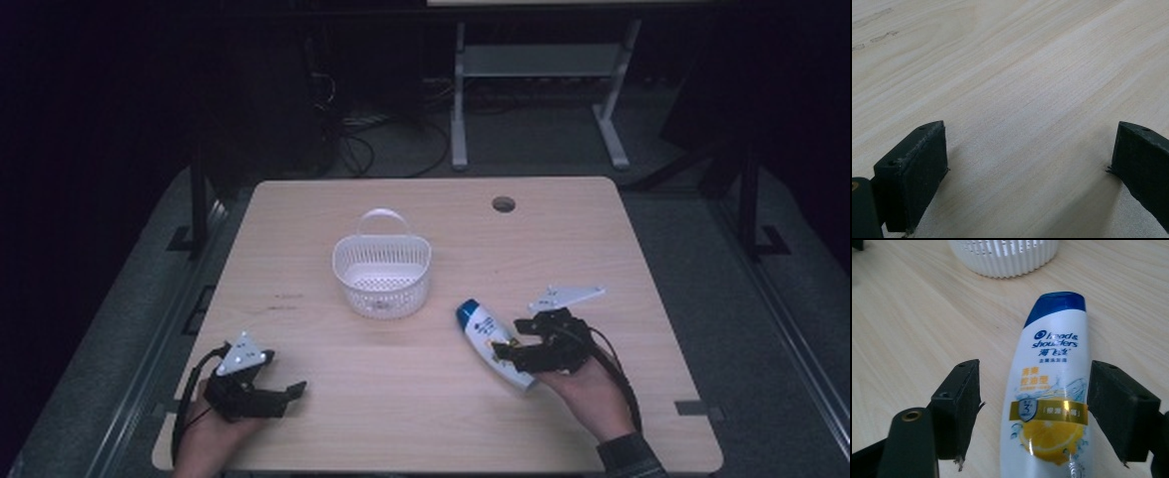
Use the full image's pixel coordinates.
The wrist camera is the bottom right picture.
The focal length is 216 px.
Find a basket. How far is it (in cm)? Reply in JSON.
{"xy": [1004, 257], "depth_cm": 22.1}
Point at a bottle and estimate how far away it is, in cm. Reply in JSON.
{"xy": [1051, 389], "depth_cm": 14.0}
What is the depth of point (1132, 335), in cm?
19.1
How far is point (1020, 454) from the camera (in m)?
0.13
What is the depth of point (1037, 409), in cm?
13.6
